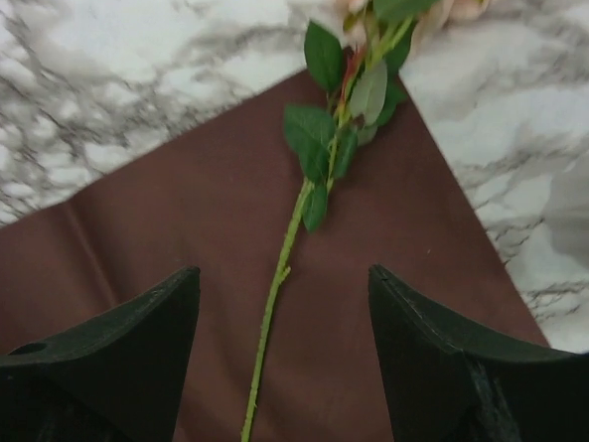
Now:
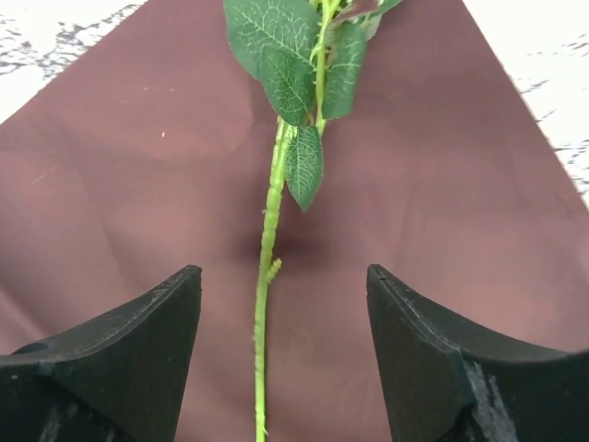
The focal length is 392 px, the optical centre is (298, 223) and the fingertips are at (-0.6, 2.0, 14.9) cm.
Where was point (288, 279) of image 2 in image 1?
[296, 289]
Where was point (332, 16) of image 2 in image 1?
[342, 125]
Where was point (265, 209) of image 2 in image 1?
[286, 233]
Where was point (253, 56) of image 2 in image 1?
[295, 139]
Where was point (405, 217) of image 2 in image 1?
[381, 258]
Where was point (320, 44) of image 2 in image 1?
[334, 139]
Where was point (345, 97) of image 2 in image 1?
[342, 165]
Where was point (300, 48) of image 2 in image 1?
[323, 140]
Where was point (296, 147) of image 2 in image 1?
[312, 196]
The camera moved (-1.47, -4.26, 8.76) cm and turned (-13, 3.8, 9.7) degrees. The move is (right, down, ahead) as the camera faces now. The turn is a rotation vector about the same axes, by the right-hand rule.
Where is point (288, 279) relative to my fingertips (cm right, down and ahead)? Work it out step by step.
Same point in image 1: (296, 289)
Lens distortion: small
With the camera's turn undone = (296, 289) rotated by (13, -3.8, -9.7) degrees = (274, 201)
Parallax in y = 201 - 279 = -78 px
Pixels from centre = 201 - 223 = -22 px
Depth = (focal length × move down - pixels from centre × move ahead) / parallax = (392 × (-4.26) - (-22) × 8.76) / (-78) = (-1669.92 - (-192.72)) / (-78) = -1477.2 / (-78) = 18.9 cm
Right of the camera = (x - centre x) × depth / focal length = (288 - 298) × 18.9 / 392 = -0.5 cm
Down from the camera = (y - centre y) × depth / focal length = (279 - 223) × 18.9 / 392 = 2.7 cm
From the fingertips = (right, down, depth) - fingertips = (-0.5, 2.7, 18.9) - (-0.6, 2.0, 14.9) = (0.1, 0.7, 4.0) cm
Between the fingers? no
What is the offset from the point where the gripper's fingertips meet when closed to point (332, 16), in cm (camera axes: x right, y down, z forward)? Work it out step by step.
Same point in image 1: (342, 125)
Lens distortion: small
With the camera's turn undone = (342, 125) rotated by (13, -3.8, -9.7) degrees = (292, 19)
Parallax in x = 292 - 332 = -40 px
Pixels from centre = 292 - 298 = -6 px
Depth = (focal length × move right - pixels from centre × move ahead) / parallax = (392 × (-1.47) - (-6) × 8.76) / (-40) = (-576.24 - (-52.56)) / (-40) = -523.68 / (-40) = 13.1 cm
Right of the camera = (x - centre x) × depth / focal length = (332 - 298) × 13.1 / 392 = 1.1 cm
Down from the camera = (y - centre y) × depth / focal length = (16 - 223) × 13.1 / 392 = -6.9 cm
From the fingertips = (right, down, depth) - fingertips = (1.1, -6.9, 13.1) - (-0.6, 2.0, 14.9) = (1.7, -8.9, -1.8) cm
Between the fingers? no
